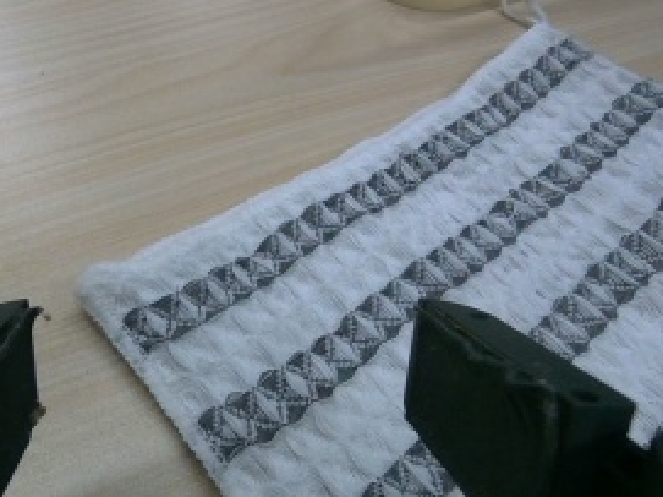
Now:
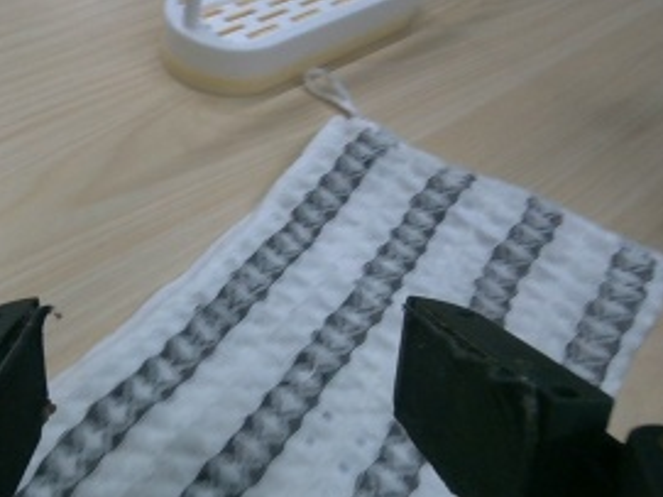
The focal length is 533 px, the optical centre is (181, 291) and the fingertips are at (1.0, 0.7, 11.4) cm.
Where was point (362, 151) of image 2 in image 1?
[565, 55]
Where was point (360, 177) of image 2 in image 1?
[561, 77]
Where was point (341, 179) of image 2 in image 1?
[542, 77]
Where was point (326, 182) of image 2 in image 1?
[527, 77]
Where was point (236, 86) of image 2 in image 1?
[429, 3]
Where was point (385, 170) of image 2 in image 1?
[587, 73]
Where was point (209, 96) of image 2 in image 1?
[404, 8]
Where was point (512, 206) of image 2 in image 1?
out of view
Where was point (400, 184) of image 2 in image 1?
[602, 87]
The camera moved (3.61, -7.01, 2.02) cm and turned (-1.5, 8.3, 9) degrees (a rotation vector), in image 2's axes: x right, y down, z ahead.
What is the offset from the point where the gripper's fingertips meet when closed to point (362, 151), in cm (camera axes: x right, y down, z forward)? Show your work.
Same point in image 1: (565, 55)
Lens distortion: small
Without the rotation = (565, 55) rotated by (1.5, -8.3, -9) degrees = (424, 11)
Parallax in y = 11 − 151 = -140 px
Pixels from centre = 11 − 291 = -280 px
Depth = (focal length × move down − pixels from centre × move ahead) / parallax = (533 × (-7.01) − (-280) × 2.02) / (-140) = (-3736.33 − (-565.6)) / (-140) = -3170.73 / (-140) = 22.6 cm
Right of the camera = (x − centre x) × depth / focal length = (362 − 181) × 22.6 / 533 = 7.7 cm
Down from the camera = (y − centre y) × depth / focal length = (151 − 291) × 22.6 / 533 = -5.9 cm
Offset = (right, down, depth) − fingertips = (7.7, -5.9, 22.6) − (1.0, 0.7, 11.4) = (6.7, -6.6, 11.2) cm
Between the fingers? no
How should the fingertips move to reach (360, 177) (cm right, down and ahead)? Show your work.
Same point in image 1: (561, 77)
Lens distortion: small
Without the rotation = (561, 77) rotated by (1.5, -8.3, -9) degrees = (423, 31)
Parallax in y = 31 − 177 = -146 px
Pixels from centre = 31 − 291 = -260 px
Depth = (focal length × move down − pixels from centre × move ahead) / parallax = (533 × (-7.01) − (-260) × 2.02) / (-146) = (-3736.33 − (-525.2)) / (-146) = -3211.13 / (-146) = 22.0 cm
Right of the camera = (x − centre x) × depth / focal length = (360 − 181) × 22.0 / 533 = 7.4 cm
Down from the camera = (y − centre y) × depth / focal length = (177 − 291) × 22.0 / 533 = -4.7 cm
Offset = (right, down, depth) − fingertips = (7.4, -4.7, 22.0) − (1.0, 0.7, 11.4) = (6.4, -5.4, 10.6) cm
Between the fingers? no
